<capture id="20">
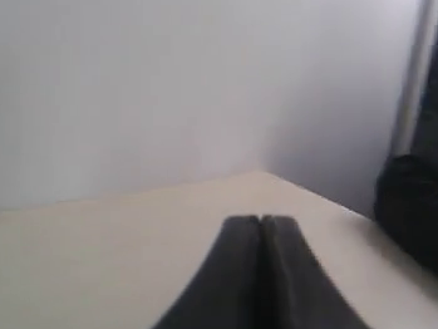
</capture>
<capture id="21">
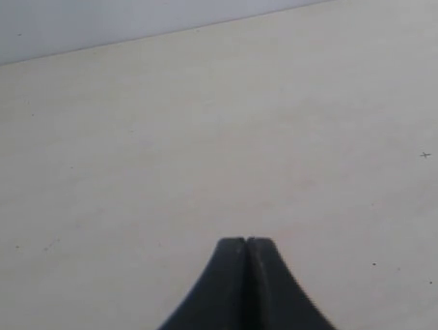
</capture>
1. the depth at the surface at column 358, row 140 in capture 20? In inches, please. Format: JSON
{"value_in": 53.0}
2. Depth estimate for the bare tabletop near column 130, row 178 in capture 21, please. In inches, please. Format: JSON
{"value_in": 16.9}
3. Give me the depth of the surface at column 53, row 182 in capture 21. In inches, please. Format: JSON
{"value_in": 17.1}
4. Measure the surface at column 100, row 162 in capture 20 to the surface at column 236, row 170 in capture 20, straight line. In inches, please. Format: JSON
{"value_in": 11.5}
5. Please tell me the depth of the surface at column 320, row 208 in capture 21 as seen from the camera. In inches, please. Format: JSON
{"value_in": 14.8}
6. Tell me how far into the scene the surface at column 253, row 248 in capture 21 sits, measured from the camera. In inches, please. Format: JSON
{"value_in": 4.3}
